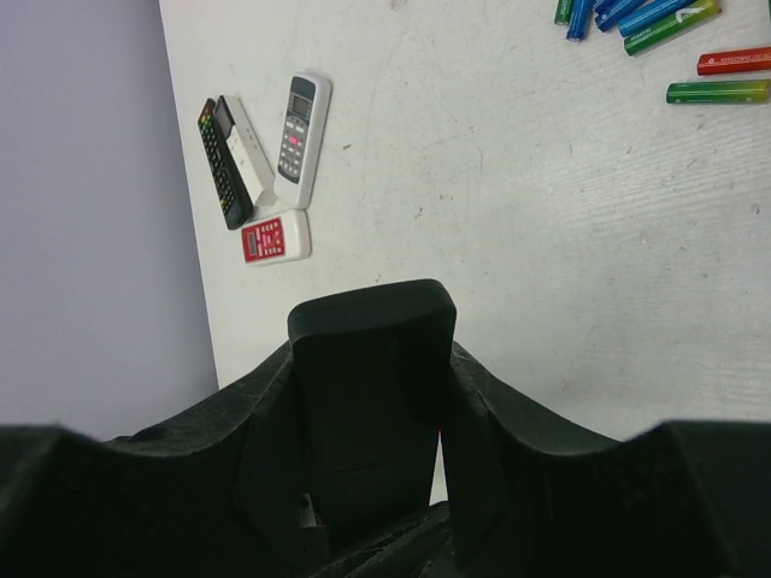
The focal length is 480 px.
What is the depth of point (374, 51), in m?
0.413
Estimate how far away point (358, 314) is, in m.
0.120
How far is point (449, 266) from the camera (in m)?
0.380
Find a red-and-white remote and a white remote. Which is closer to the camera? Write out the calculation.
Red-and-white remote: at (280, 237), depth ≈ 53.1 cm
White remote: at (304, 123), depth ≈ 47.3 cm
Comparison: 47.3 < 53.1
Closer to the camera: white remote
